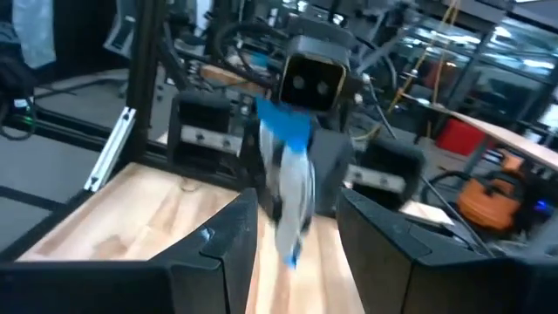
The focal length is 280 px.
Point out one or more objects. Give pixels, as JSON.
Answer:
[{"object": "bar", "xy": [289, 187]}]

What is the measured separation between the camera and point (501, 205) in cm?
260.2

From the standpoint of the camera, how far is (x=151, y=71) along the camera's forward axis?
49.4cm

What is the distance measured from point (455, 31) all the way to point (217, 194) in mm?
3909

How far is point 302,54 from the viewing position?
0.652ft

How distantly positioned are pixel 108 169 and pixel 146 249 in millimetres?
178

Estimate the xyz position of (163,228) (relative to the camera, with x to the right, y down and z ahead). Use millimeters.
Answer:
(-170, 108, 421)

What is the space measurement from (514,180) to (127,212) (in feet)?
10.918

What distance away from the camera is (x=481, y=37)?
3.364 m

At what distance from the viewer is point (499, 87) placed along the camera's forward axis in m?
3.561

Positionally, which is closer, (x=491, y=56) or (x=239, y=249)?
(x=239, y=249)

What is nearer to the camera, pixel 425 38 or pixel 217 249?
pixel 217 249

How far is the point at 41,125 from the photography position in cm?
58.5

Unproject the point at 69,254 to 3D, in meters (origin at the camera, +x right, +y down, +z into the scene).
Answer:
(-0.249, 0.118, 0.336)

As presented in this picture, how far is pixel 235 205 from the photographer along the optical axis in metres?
0.087

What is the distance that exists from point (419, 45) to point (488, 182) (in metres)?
1.781

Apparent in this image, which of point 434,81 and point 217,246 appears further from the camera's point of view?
point 434,81

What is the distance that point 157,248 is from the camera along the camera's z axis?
383mm
